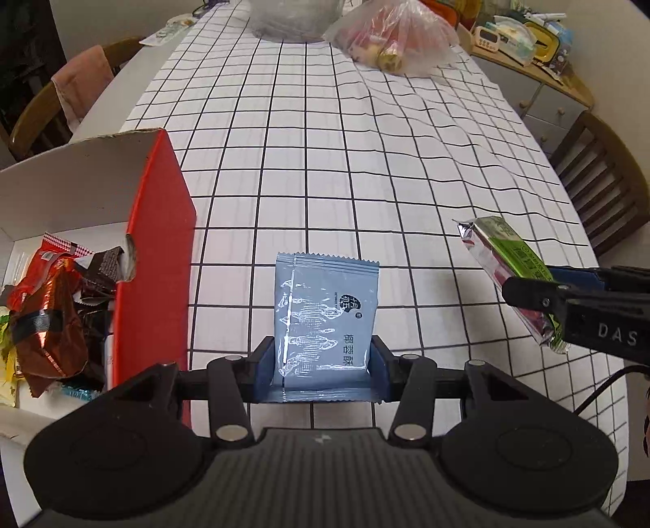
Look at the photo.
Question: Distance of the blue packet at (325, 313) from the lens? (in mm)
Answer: 150 mm from the camera.

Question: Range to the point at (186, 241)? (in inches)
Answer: Somewhere near 9.5 in.

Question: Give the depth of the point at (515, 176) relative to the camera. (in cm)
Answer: I'd say 35.9 cm.

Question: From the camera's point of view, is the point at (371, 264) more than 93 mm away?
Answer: yes

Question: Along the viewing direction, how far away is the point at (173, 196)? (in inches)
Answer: Its depth is about 8.2 in.

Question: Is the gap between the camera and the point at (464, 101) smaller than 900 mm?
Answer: yes

